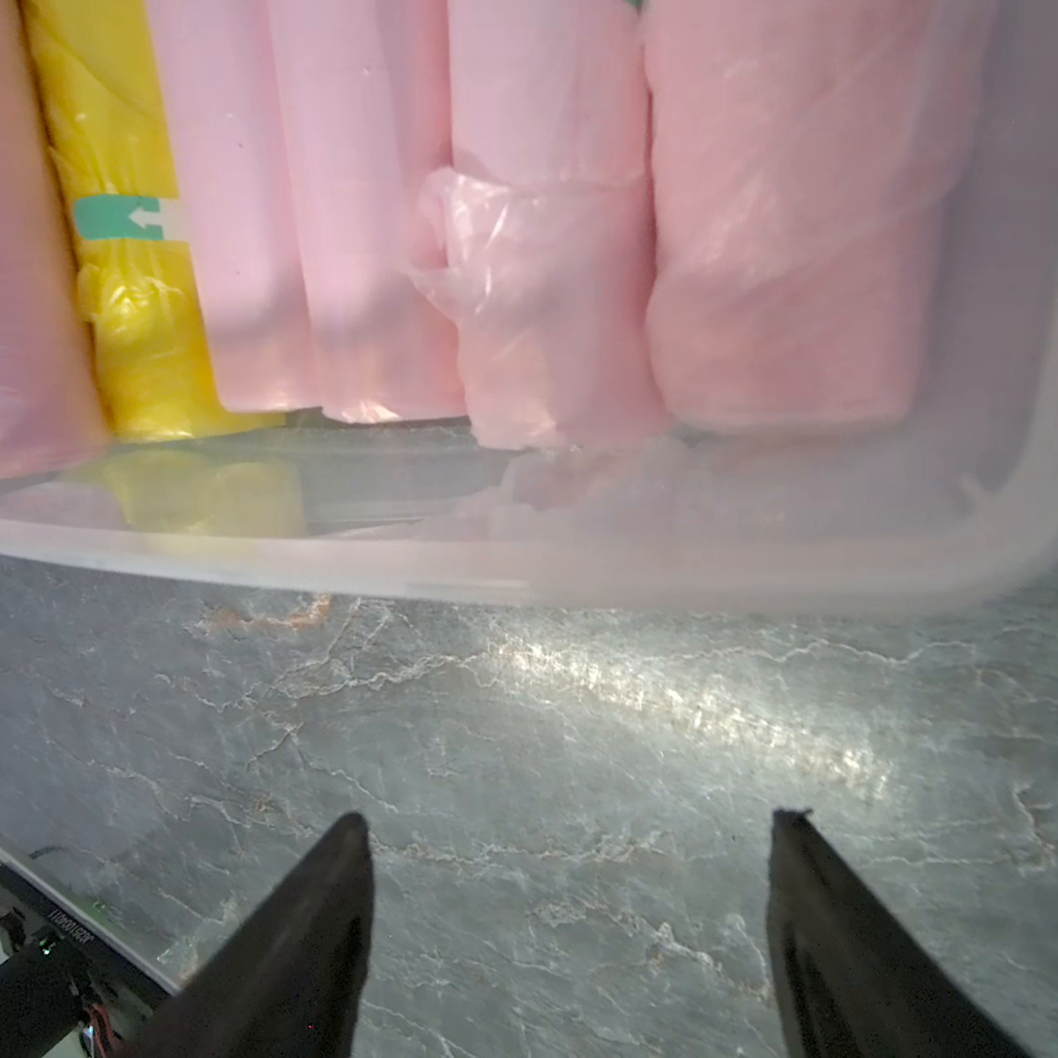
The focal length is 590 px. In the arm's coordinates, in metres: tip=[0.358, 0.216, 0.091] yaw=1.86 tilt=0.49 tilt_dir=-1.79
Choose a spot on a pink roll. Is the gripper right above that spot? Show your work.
Pink roll: at (815, 100)
Going straight down, the gripper lands at: (684, 650)
Error right in the picture ≈ 0.027 m
Error up in the picture ≈ 0.104 m
Picture right, in the arm's axes = (cos(yaw), sin(yaw)) = (cos(1.86), sin(1.86)) = (-0.285, 0.958)
Picture up, in the arm's axes = (-sin(yaw), cos(yaw)) = (-0.958, -0.285)
Move = error right × picture right + error up × picture up = 0.027 × (-0.285, 0.958) + 0.104 × (-0.958, -0.285) = (-0.107, -0.004) m
Goal = tip + move = (0.358, 0.216) + (-0.107, -0.004) = (0.251, 0.212) m
Length of the move = √((-0.107)² + (-0.004)²) = 0.107 m
Lined up (within 0.02 m)? 0.107 ≥ 0.02, so no
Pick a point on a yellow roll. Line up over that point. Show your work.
Yellow roll: at (93, 49)
Going straight down, the gripper lands at: (684, 650)
Error right in the picture ≈ -0.141 m
Error up in the picture ≈ 0.142 m
Picture right, in the arm's axes = (cos(yaw), sin(yaw)) = (cos(1.86), sin(1.86)) = (-0.285, 0.958)
Picture up, in the arm's axes = (-sin(yaw), cos(yaw)) = (-0.958, -0.285)
Move = error right × picture right + error up × picture up = -0.141 × (-0.285, 0.958) + 0.142 × (-0.958, -0.285) = (-0.096, -0.176) m
Goal = tip + move = (0.358, 0.216) + (-0.096, -0.176) = (0.262, 0.040) m
Length of the move = √((-0.096)² + (-0.176)²) = 0.200 m
Lined up before the move (within 0.02 m)? 0.200 ≥ 0.02, so no
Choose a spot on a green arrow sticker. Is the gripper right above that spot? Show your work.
Green arrow sticker: at (104, 214)
Going straight down, the gripper lands at: (684, 650)
Error right in the picture ≈ -0.144 m
Error up in the picture ≈ 0.106 m
Picture right, in the arm's axes = (cos(yaw), sin(yaw)) = (cos(1.86), sin(1.86)) = (-0.285, 0.958)
Picture up, in the arm's axes = (-sin(yaw), cos(yaw)) = (-0.958, -0.285)
Move = error right × picture right + error up × picture up = -0.144 × (-0.285, 0.958) + 0.106 × (-0.958, -0.285) = (-0.061, -0.168) m
Goal = tip + move = (0.358, 0.216) + (-0.061, -0.168) = (0.297, 0.048) m
Length of the move = √((-0.061)² + (-0.168)²) = 0.179 m
Lined up (within 0.02 m)? 0.179 ≥ 0.02, so no
